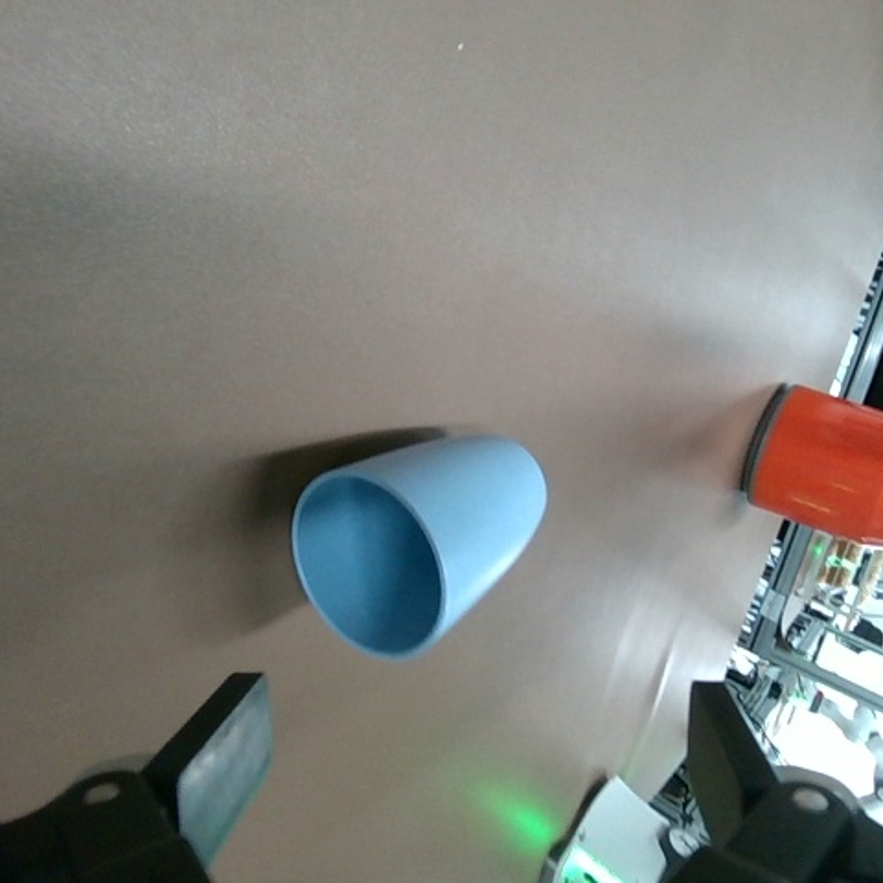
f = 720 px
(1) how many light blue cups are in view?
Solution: There is one light blue cup.
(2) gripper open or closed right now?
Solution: It's open.
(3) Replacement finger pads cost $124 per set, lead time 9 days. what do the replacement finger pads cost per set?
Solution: They cost $124 per set.
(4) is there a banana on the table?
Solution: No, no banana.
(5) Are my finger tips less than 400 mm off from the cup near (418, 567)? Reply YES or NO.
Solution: YES
